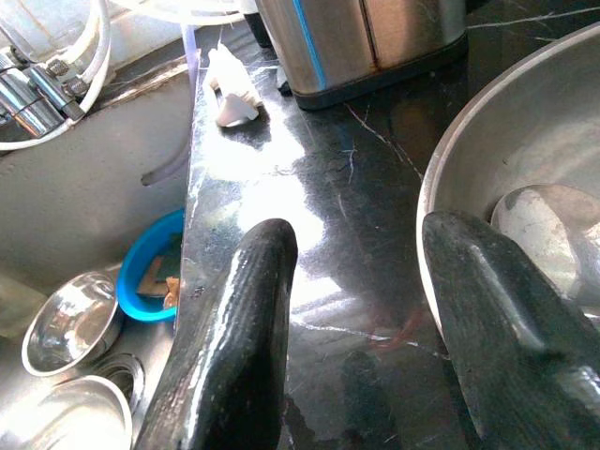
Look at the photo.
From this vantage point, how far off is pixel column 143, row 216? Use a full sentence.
The camera is separated from pixel column 143, row 216 by 503 millimeters.
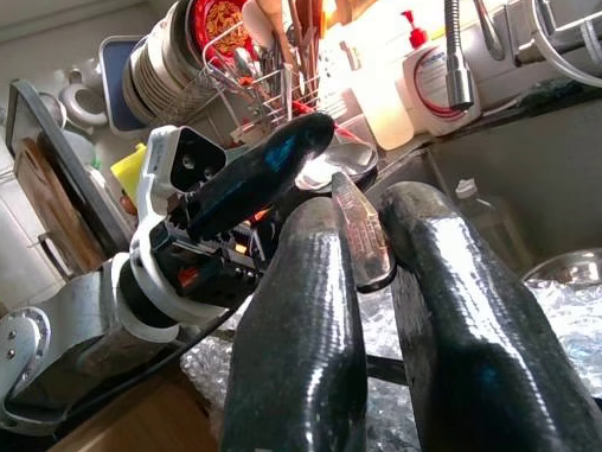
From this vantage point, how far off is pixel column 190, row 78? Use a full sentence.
The camera is separated from pixel column 190, row 78 by 825 millimeters.
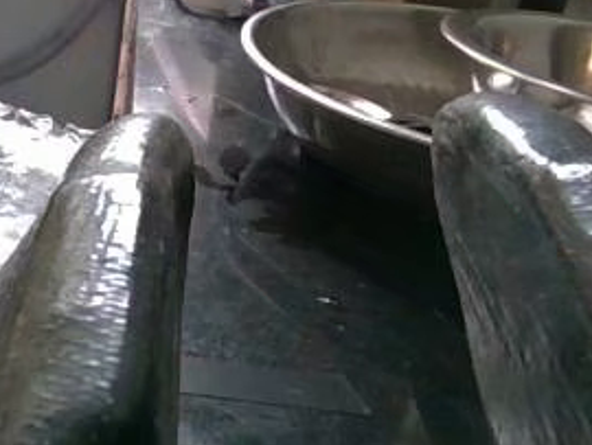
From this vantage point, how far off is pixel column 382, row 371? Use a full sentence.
The camera is separated from pixel column 382, row 371 by 199 millimeters.
